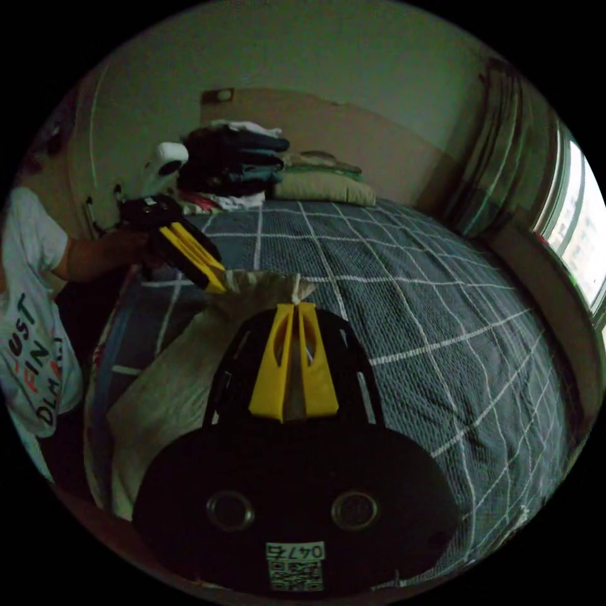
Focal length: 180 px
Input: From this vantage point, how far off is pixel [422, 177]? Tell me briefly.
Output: Looks like 92.8 cm.
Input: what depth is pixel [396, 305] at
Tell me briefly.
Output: Around 34.9 cm.
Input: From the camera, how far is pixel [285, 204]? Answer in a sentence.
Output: It's 62.0 cm away.
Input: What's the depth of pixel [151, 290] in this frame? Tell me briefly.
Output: Roughly 27.5 cm.
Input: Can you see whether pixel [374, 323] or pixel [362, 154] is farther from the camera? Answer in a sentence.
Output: Pixel [362, 154] is the more distant one.
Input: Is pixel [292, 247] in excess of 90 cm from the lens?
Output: no
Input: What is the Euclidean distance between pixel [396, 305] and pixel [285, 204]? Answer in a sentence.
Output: I'd say 54.6 cm.
